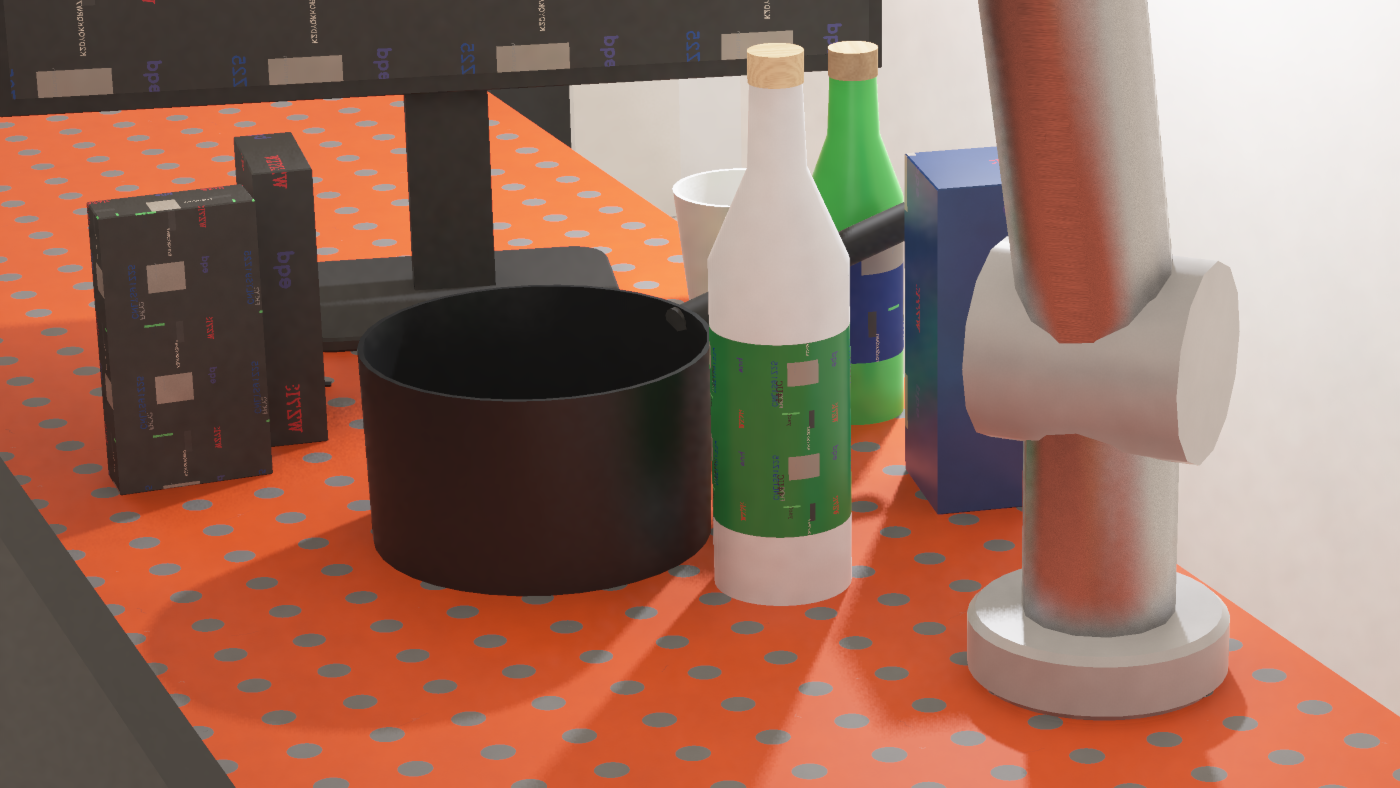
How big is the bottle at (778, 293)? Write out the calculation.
True size ≈ 30.7 cm
Edges: (776, 43), (782, 605)
Size in the image = √((782 − 776)² + (605 − 43)²) = 562 px
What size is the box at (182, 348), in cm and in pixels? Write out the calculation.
True size ≈ 17.6 cm
Edges: (170, 192), (193, 484)
Size in the image = √((193 − 170)² + (484 − 192)²) = 293 px
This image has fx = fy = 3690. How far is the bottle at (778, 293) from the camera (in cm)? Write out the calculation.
Depth = focal length × true size / size in the image = 3690 × 30.7 / 562 = 201.6 cm
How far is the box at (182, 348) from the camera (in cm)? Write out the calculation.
Depth = focal length × true size / size in the image = 3690 × 17.6 / 293 = 221.7 cm
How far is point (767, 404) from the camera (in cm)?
196.7
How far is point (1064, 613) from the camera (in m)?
1.873
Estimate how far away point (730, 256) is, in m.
1.954
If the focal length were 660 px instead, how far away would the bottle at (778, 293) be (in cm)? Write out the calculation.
Depth = focal length × true size / size in the image = 660 × 30.7 / 562 = 36.1 cm
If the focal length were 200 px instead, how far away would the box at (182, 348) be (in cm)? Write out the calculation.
Depth = focal length × true size / size in the image = 200 × 17.6 / 293 = 12.0 cm
